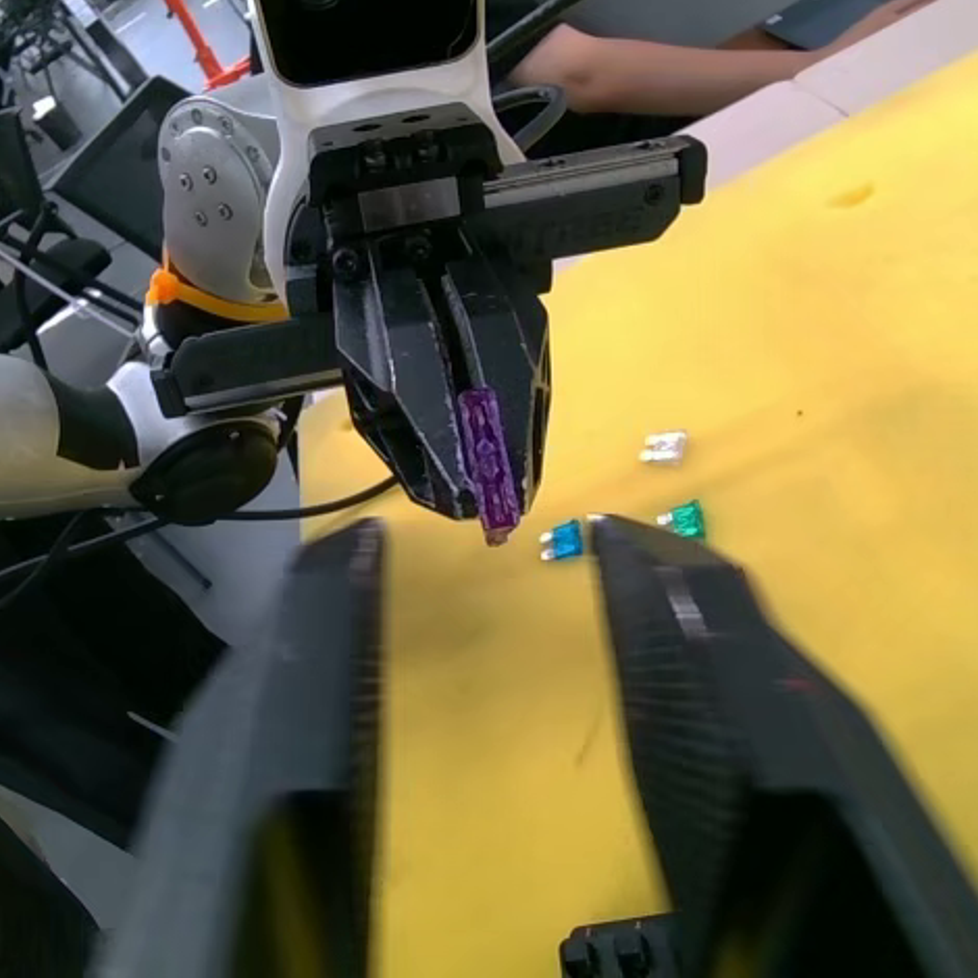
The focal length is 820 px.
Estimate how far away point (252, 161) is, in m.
0.261
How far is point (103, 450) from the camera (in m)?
0.358
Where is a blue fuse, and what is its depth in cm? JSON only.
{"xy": [562, 542], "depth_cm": 36.7}
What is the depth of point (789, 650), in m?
0.069
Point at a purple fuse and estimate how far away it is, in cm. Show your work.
Pixel: (479, 406)
Opposite edges: (473, 391), (505, 539)
Size in the image = sqrt((505 - 473)^2 + (539 - 391)^2) = 151 px
Actual size: about 2.2 cm
Depth = focal length * actual size / size in the image = 820 * 2.2 / 151 = 11.9 cm
